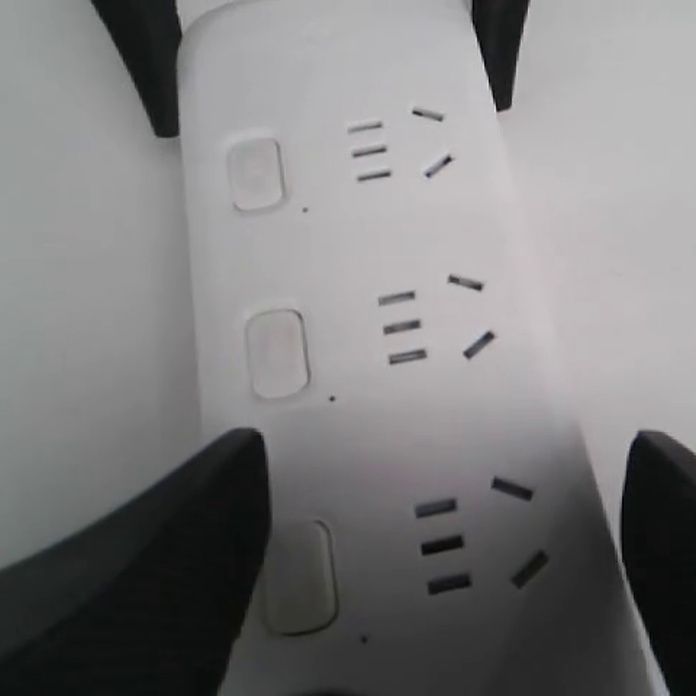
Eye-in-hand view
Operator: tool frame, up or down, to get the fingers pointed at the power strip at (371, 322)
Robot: Move the gripper up.
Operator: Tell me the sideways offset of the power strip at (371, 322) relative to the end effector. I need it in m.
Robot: 0.014 metres left, roughly.
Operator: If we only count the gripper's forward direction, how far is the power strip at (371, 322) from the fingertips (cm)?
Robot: About 3.4 centimetres.
